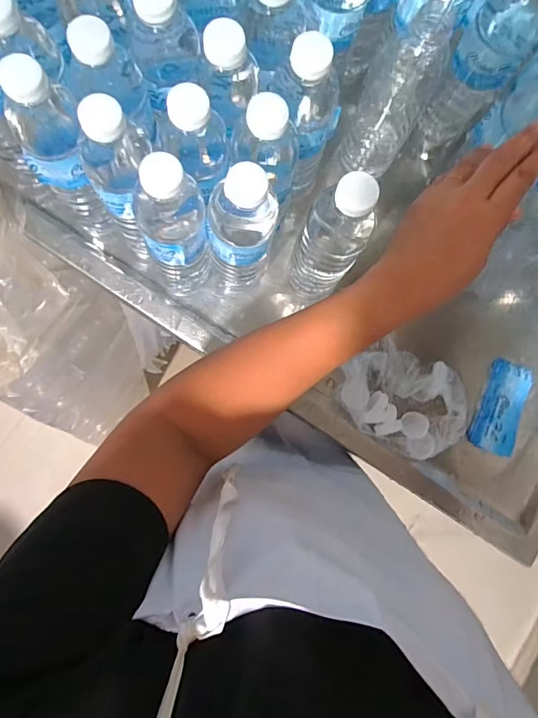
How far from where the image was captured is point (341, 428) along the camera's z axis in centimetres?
49.8

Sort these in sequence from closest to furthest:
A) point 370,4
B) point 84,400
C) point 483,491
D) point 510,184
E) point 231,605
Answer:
point 231,605, point 510,184, point 370,4, point 483,491, point 84,400

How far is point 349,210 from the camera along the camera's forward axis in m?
0.314

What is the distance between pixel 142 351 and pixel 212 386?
60.1cm

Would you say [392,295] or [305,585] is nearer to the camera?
[305,585]

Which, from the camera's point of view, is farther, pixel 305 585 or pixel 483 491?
pixel 483 491

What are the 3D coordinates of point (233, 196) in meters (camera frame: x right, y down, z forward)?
(-0.026, -0.119, 0.314)

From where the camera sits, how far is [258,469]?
36.6cm

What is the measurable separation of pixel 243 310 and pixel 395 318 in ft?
0.738

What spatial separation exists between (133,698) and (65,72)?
17.62 inches

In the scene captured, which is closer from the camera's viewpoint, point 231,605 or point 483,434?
point 231,605

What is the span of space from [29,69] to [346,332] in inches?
11.61

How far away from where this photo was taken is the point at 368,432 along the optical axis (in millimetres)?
488

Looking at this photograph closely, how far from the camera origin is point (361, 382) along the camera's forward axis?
1.598 feet

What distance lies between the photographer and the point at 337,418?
49.8 centimetres

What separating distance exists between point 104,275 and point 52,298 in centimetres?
8.1

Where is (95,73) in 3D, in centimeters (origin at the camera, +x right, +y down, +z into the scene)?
(-13.5, -22.2, 33.2)

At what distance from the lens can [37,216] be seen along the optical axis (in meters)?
0.486

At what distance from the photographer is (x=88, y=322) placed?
2.015ft

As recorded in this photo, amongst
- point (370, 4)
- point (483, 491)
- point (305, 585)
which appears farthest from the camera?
point (483, 491)

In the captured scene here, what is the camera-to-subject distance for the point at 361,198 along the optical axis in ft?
1.015

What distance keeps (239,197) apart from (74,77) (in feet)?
0.673

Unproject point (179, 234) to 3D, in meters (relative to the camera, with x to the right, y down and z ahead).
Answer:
(-0.075, -0.104, 0.358)
